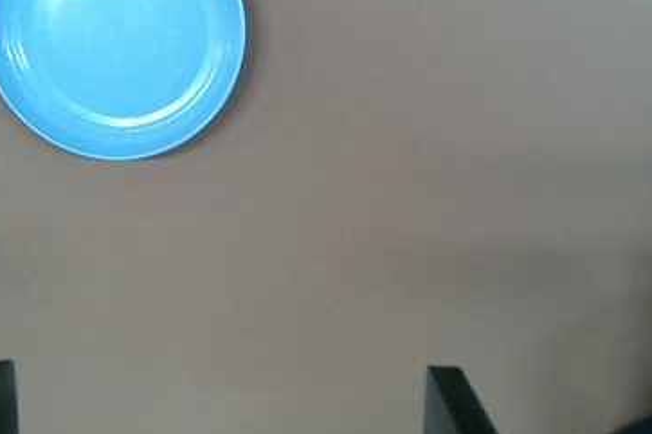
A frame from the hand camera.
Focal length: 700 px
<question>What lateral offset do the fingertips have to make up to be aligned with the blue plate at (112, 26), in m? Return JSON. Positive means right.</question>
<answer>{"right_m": -0.110}</answer>
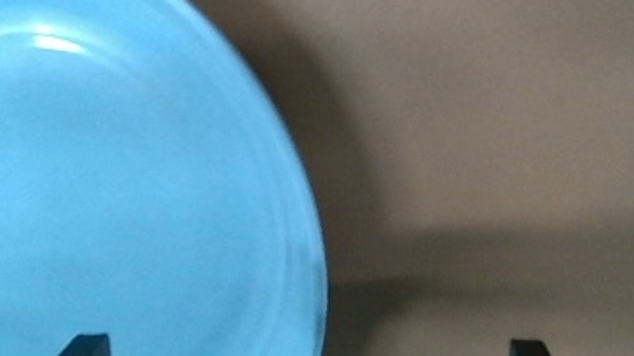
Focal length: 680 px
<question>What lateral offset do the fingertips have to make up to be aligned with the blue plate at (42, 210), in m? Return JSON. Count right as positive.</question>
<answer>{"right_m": -0.092}</answer>
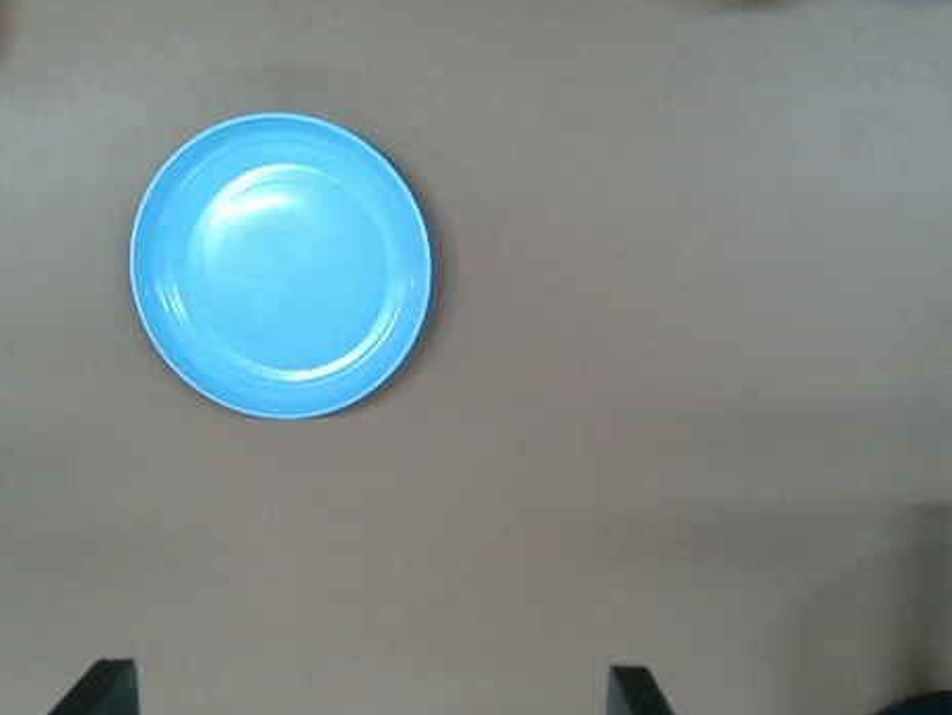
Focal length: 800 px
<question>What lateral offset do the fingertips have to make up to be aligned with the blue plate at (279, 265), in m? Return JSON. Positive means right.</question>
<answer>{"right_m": -0.090}</answer>
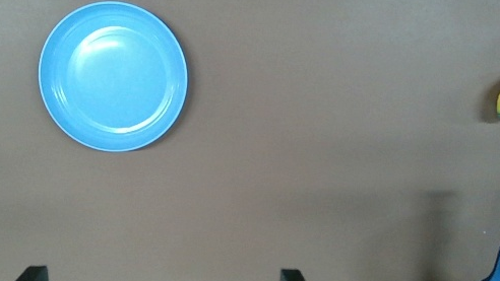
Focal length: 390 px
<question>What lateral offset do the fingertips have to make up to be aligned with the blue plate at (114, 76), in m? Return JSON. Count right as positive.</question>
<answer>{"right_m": -0.095}</answer>
